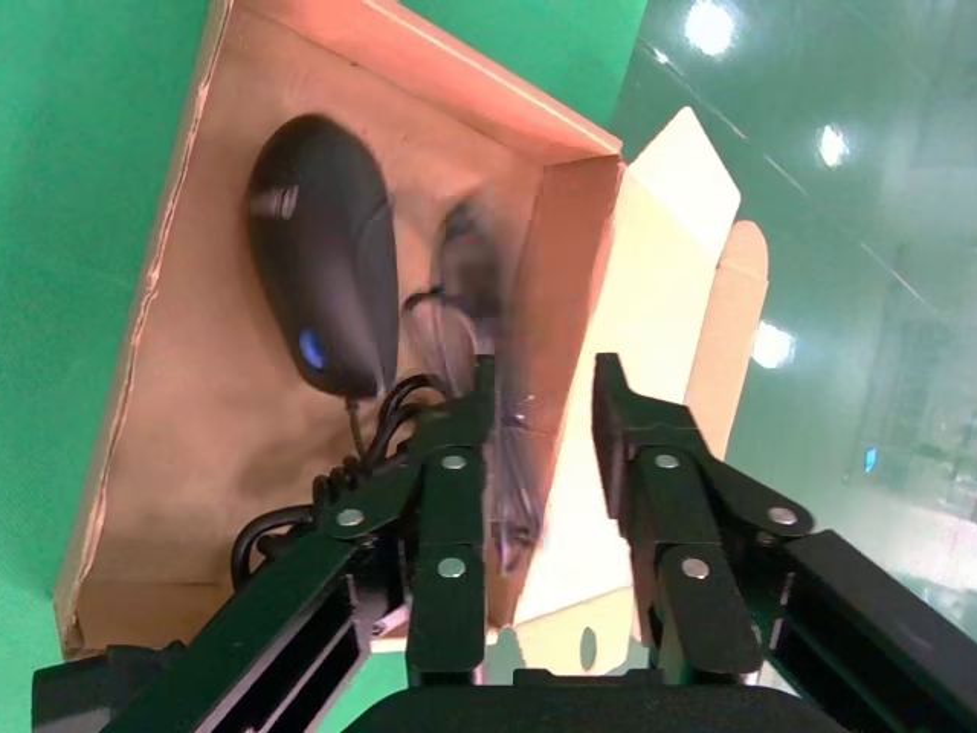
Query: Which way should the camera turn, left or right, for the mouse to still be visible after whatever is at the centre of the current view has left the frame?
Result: left
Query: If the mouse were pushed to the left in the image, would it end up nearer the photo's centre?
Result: no
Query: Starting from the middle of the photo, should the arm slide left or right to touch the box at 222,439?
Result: left
